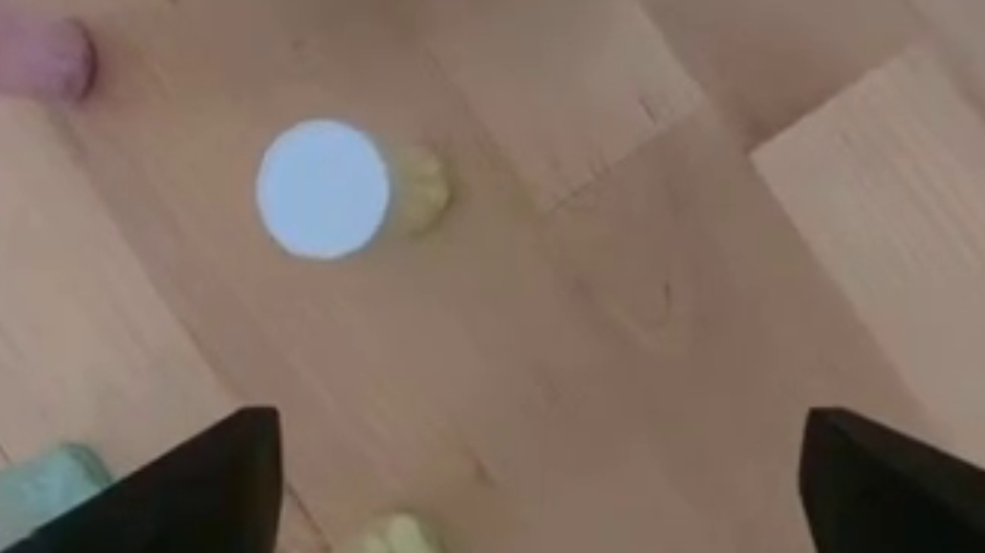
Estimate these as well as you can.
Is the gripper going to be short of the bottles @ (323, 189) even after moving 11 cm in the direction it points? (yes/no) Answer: No.
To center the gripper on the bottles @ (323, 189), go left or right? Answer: I'm going with left.
